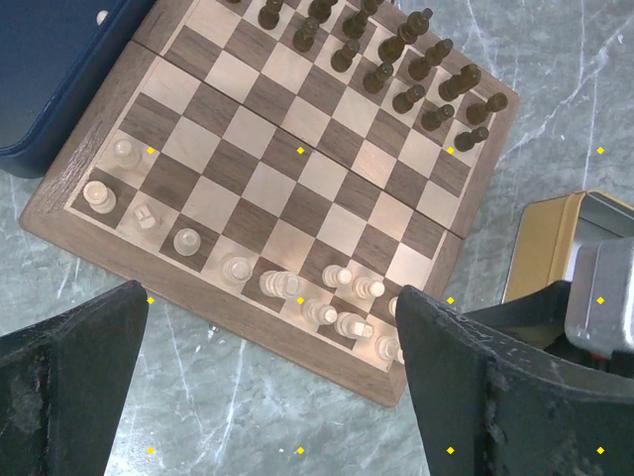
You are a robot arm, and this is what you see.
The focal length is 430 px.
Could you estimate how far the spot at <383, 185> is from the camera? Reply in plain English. The spot at <383, 185> appears at a camera distance of 13.1 in.
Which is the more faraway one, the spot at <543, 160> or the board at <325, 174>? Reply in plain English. Seen from the camera, of the spot at <543, 160> and the board at <325, 174> the further one is the spot at <543, 160>.
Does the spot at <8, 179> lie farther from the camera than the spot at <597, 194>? Nope.
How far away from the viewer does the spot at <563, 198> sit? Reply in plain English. The spot at <563, 198> is at a depth of 14.5 in.
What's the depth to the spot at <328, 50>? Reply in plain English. The spot at <328, 50> sits 12.9 in from the camera.
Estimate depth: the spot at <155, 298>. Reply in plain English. From the lens, the spot at <155, 298> is about 11.6 in away.
